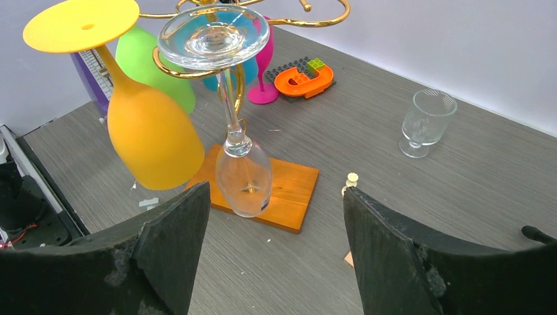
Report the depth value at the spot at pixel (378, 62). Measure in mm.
The camera sees the spot at pixel (378, 62) at a depth of 735mm.
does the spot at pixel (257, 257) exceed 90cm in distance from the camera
No
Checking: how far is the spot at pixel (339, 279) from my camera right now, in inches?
From the lens, the spot at pixel (339, 279) is about 16.0in away.
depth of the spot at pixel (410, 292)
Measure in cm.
Relative to the camera, the spot at pixel (410, 292) sits at a depth of 7.2cm.
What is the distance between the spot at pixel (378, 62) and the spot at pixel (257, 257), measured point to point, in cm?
The distance of the spot at pixel (378, 62) from the spot at pixel (257, 257) is about 58.0cm.
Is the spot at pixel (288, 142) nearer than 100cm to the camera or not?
Yes
